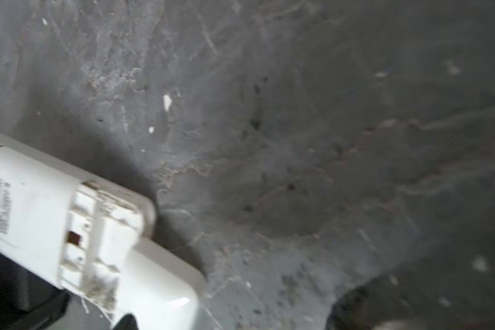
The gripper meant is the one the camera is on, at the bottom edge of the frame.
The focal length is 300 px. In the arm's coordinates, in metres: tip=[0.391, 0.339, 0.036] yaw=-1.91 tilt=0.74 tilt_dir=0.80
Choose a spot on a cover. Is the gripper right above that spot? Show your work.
Cover: pixel (164, 296)
Going straight down, the gripper lands at: (265, 295)
Error right in the image ≈ -0.039 m
Error up in the image ≈ -0.009 m
Image right, in the arm's axes = (cos(yaw), sin(yaw)) = (cos(-1.91), sin(-1.91)) = (-0.333, -0.943)
Image up, in the arm's axes = (-sin(yaw), cos(yaw)) = (0.943, -0.333)
Move = error right × image right + error up × image up = -0.039 × (-0.333, -0.943) + (-0.009) × (0.943, -0.333) = (0.005, 0.040) m
New position = tip + move = (0.391, 0.339) + (0.005, 0.040) = (0.396, 0.379) m
Distance to move = √(0.005² + 0.040²) = 0.040 m
Lined up (within 0.02 m)? 0.040 ≥ 0.02, so no
